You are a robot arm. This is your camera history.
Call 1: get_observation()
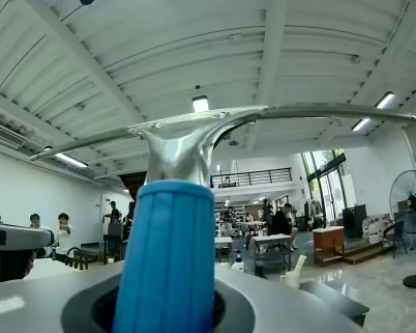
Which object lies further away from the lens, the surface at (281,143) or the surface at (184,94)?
the surface at (281,143)
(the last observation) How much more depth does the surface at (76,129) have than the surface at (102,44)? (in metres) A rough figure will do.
1.1 m
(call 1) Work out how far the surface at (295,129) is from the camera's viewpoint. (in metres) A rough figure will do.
3.3 m
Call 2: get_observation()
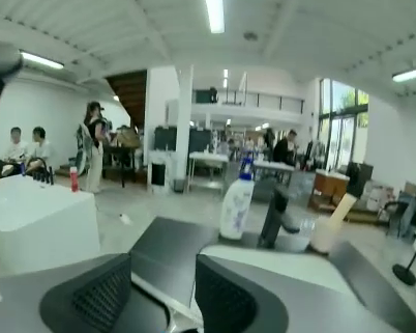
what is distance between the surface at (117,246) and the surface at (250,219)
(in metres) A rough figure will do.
1.9 m
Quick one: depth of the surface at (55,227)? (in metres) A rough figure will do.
0.7 m
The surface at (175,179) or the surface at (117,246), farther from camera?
the surface at (175,179)
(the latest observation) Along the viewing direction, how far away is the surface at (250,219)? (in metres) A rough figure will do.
2.4 m
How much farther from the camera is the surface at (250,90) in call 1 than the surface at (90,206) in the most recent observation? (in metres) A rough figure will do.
1.2 m
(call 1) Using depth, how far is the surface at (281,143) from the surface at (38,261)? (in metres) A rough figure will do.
5.2 m
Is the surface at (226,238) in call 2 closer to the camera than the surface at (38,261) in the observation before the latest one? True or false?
true
